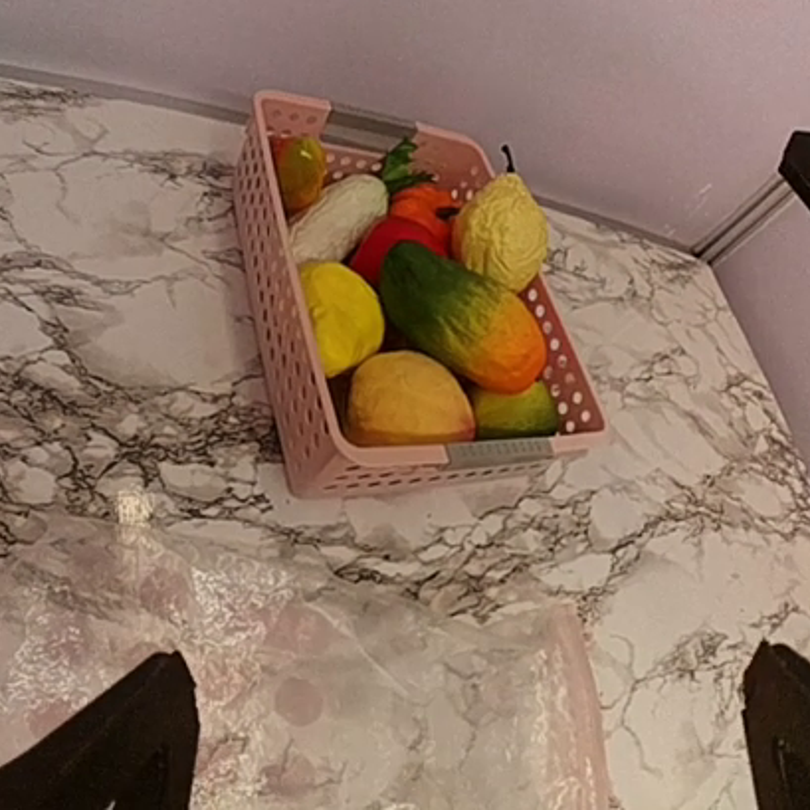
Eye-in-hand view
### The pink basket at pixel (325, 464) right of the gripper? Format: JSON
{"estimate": false}

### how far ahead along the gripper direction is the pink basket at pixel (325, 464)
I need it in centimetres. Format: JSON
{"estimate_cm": 22.1}

